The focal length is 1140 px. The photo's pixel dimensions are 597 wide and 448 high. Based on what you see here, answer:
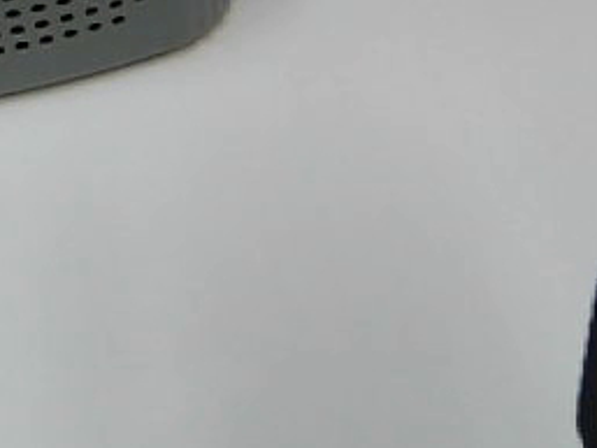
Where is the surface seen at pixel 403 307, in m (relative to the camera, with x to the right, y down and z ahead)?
(0.037, 0.029, 0.437)

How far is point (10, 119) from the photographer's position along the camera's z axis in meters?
0.48

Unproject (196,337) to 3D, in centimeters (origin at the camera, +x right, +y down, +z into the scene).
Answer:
(-3.8, 4.1, 42.9)

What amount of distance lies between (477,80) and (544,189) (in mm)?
57

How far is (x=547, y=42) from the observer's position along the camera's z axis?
0.50 metres

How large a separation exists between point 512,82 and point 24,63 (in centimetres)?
20.3

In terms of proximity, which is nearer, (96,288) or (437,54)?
(96,288)

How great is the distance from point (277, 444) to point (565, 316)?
0.371ft

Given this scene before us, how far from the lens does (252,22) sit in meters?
0.51

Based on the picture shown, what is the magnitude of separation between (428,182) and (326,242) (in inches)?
1.93

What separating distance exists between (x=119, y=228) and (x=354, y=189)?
94mm

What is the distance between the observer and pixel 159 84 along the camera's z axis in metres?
0.49

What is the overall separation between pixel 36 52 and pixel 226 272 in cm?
11.9

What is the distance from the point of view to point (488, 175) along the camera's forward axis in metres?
0.47

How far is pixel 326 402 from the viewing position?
41.8cm

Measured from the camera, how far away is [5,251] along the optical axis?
445 millimetres

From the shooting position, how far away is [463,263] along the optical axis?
44.7 centimetres

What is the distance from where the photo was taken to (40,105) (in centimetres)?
48.2

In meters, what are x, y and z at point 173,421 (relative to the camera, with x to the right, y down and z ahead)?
(-0.044, 0.068, 0.412)

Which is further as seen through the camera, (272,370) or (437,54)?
(437,54)
